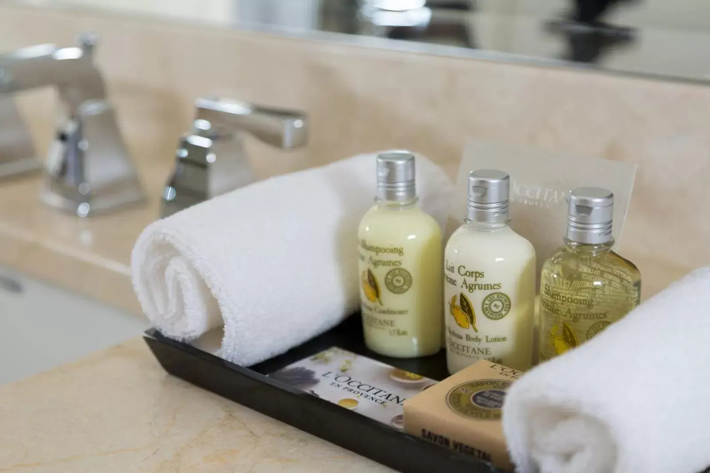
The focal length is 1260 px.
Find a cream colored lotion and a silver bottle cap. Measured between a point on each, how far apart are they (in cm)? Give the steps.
Cream colored lotion: pixel (489, 283), depth ≈ 61.4 cm
Silver bottle cap: pixel (590, 215), depth ≈ 58.4 cm
Gap in the image plane ≈ 5.4 cm
Depth gap = 61.4 − 58.4 = 3.0 cm
Distance = √(gap in the image plane² + depth gap²) = √(5.4² + 3.0²) = 6.2 cm
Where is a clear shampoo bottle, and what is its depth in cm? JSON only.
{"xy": [584, 276], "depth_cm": 59.6}
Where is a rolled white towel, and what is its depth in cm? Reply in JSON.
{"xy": [267, 259], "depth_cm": 64.9}
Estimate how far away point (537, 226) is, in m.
0.656
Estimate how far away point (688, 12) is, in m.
0.748
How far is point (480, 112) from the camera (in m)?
0.830
